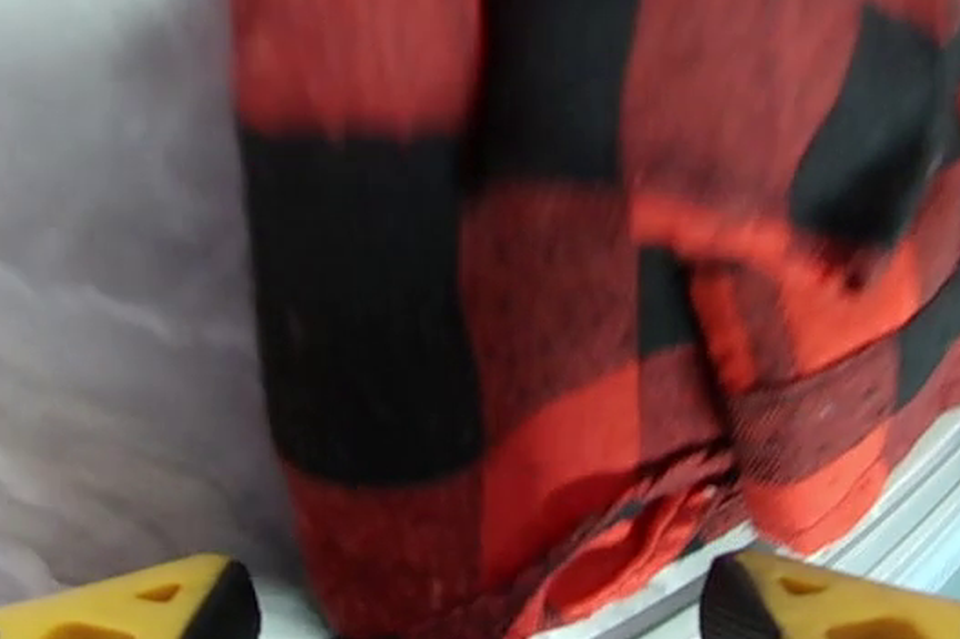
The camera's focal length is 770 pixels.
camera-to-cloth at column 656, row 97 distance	74 mm
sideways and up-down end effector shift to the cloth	right 15 mm, up 61 mm
